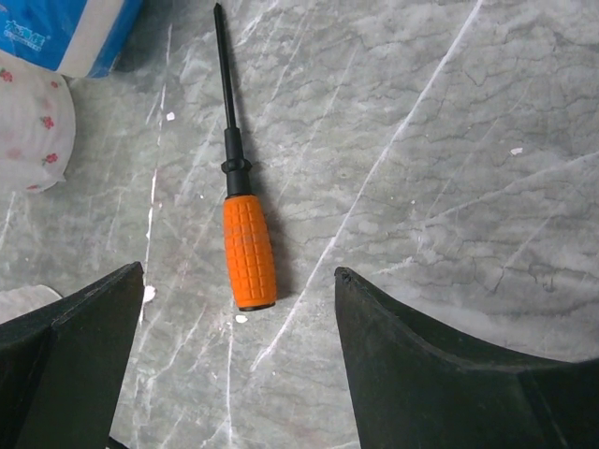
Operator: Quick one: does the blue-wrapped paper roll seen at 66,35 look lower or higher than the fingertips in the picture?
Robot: Higher.
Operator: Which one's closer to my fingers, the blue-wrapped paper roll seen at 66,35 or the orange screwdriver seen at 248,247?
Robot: The orange screwdriver.
